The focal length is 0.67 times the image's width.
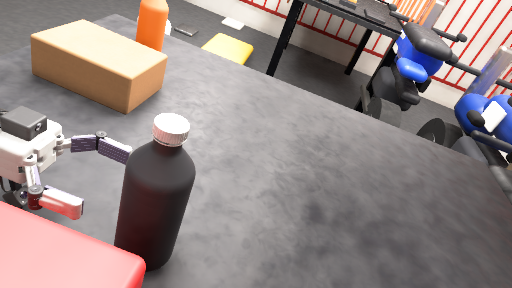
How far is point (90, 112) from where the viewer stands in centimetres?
69.0

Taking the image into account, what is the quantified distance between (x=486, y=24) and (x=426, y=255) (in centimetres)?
424.3

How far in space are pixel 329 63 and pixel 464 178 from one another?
3518 mm

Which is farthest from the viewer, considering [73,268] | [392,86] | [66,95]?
[392,86]

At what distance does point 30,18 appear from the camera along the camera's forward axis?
275.2cm

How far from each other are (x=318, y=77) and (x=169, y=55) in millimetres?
2984

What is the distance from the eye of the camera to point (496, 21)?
3.877 m

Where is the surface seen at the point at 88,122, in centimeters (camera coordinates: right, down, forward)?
(-32.0, -4.1, 66.4)

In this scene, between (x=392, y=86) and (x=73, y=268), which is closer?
(x=73, y=268)

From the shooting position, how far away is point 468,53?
4.100 meters

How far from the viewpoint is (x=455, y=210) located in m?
0.843

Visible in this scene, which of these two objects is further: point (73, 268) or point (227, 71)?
point (227, 71)

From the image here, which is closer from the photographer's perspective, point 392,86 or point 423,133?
point 392,86

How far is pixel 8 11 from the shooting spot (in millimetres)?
2726

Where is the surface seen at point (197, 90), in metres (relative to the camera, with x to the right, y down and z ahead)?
(-0.151, -0.138, 0.900)

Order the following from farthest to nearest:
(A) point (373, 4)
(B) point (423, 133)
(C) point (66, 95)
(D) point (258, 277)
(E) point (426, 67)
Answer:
(A) point (373, 4) > (B) point (423, 133) > (E) point (426, 67) > (C) point (66, 95) > (D) point (258, 277)

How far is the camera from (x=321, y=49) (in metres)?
4.413

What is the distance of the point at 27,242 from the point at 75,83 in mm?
476

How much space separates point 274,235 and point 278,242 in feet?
0.048

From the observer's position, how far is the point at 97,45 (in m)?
0.726

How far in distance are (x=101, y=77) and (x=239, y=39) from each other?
343.5 cm

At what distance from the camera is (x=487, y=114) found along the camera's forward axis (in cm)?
199.9

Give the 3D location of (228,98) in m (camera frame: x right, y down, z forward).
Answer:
(-0.073, -0.120, 0.919)
